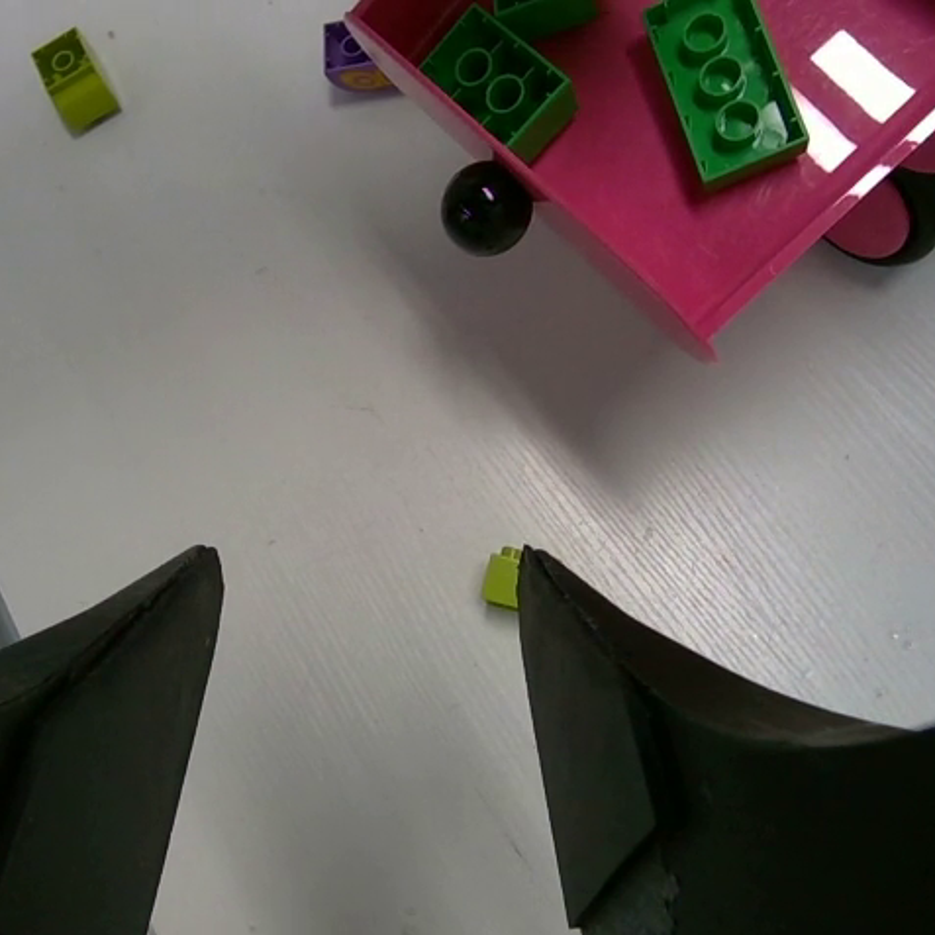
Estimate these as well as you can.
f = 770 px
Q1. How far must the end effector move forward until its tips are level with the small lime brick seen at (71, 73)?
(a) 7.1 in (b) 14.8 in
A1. (b)

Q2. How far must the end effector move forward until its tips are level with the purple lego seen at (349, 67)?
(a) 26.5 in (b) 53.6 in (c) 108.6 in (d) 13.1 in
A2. (d)

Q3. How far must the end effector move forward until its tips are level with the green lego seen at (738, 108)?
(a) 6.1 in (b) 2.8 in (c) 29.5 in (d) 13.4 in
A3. (a)

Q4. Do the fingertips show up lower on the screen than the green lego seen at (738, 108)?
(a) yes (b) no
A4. (a)

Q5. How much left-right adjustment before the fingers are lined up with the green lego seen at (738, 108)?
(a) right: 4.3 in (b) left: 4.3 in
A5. (a)

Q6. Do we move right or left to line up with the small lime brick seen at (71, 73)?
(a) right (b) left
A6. (b)

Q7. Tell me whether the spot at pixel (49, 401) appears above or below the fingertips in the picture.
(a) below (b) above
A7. (b)

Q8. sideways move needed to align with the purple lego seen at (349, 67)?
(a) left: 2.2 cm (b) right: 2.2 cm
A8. (a)

